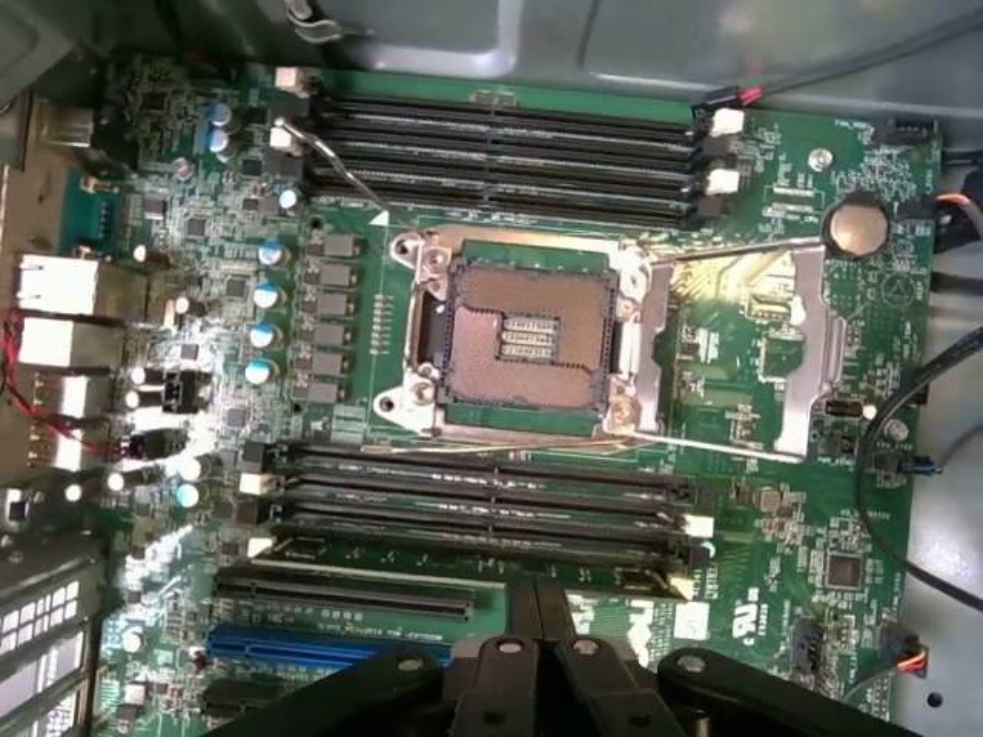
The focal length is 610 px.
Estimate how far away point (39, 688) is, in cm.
19.2
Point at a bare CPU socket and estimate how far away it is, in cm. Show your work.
Pixel: (522, 343)
Opposite edges: (446, 330), (609, 345)
Apparent size = √((609 − 446)² + (345 − 330)²) = 164 px
Real size ≈ 5.8 cm
Depth = focal length × real size ÷ apparent size = 610 × 5.8 ÷ 164 = 21.6 cm
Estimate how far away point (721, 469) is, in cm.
21.6
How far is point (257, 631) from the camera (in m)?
0.211
